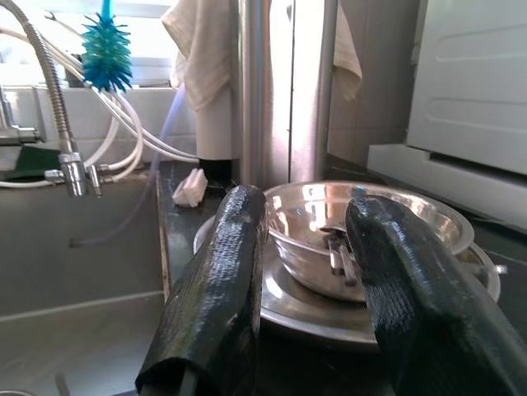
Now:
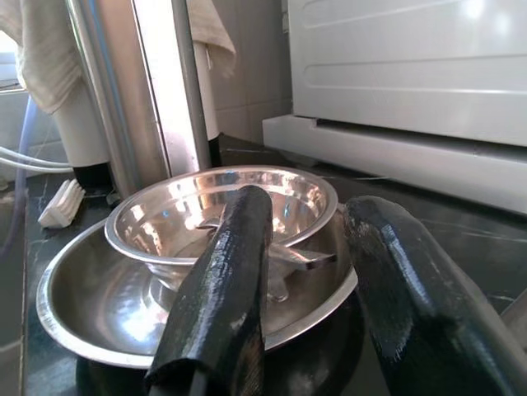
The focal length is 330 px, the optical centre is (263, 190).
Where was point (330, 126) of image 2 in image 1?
[445, 161]
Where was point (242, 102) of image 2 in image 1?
[351, 125]
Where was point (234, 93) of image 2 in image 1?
[345, 116]
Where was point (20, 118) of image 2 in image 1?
[165, 111]
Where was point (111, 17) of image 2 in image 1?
[271, 36]
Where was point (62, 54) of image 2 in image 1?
[217, 63]
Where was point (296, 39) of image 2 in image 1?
[423, 71]
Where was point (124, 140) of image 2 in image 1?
[256, 142]
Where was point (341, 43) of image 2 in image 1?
[475, 79]
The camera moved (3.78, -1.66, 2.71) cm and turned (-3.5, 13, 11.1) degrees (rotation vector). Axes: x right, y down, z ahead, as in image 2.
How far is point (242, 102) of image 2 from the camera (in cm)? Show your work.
Same point in image 1: (351, 125)
Lens distortion: small
Without the rotation = (351, 125) rotated by (3.5, -13, -11.1) degrees = (260, 98)
Shift in x = 260 - 242 = 18 px
Pixels from centre = 260 - 263 = -3 px
Depth = (focal length * move right - pixels from centre * move ahead) / shift = (330 * 3.78 - (-3) * 2.71) / 18 = (1247.4 - (-8.13)) / 18 = 1255.53 / 18 = 69.8 cm
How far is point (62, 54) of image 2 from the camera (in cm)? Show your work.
Same point in image 1: (217, 63)
Lens distortion: small
Without the rotation = (217, 63) rotated by (3.5, -13, -11.1) degrees = (106, 49)
Shift in x = 106 - 62 = 44 px
Pixels from centre = 106 - 263 = -157 px
Depth = (focal length * move right - pixels from centre * move ahead) / shift = (330 * 3.78 - (-157) * 2.71) / 44 = (1247.4 - (-425.47)) / 44 = 1672.87 / 44 = 38.0 cm
